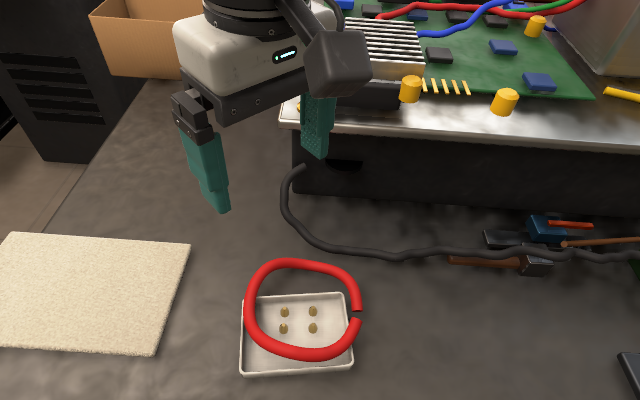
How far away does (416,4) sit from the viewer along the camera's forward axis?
0.901 metres

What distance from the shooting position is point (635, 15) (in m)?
0.701

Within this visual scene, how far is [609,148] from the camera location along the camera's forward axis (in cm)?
65.3

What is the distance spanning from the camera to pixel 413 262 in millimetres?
750

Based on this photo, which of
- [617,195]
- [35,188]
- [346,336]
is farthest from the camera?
[35,188]

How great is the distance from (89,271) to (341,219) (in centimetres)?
49.6

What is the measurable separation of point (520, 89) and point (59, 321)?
0.922m

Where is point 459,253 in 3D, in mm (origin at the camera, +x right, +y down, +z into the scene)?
(266, 102, 711)

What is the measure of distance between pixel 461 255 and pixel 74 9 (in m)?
1.553

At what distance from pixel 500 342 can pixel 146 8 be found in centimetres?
135.8

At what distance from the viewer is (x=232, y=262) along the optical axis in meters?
0.728

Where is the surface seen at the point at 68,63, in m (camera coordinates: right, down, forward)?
(-1.021, -0.554, 1.512)

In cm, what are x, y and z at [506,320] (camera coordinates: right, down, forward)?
(33.9, 21.9, 67.6)

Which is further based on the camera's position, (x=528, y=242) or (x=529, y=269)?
(x=528, y=242)

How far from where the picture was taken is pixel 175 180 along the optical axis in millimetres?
870

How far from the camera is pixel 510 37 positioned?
2.877ft

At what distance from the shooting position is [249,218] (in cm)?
80.5

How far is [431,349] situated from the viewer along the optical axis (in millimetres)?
633

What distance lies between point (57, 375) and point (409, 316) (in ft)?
1.897

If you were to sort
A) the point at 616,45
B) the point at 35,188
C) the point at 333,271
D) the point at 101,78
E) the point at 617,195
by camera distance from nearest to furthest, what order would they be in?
the point at 333,271, the point at 616,45, the point at 617,195, the point at 101,78, the point at 35,188

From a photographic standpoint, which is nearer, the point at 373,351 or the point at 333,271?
the point at 373,351

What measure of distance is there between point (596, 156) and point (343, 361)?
24.58 inches

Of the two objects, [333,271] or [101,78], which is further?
[101,78]
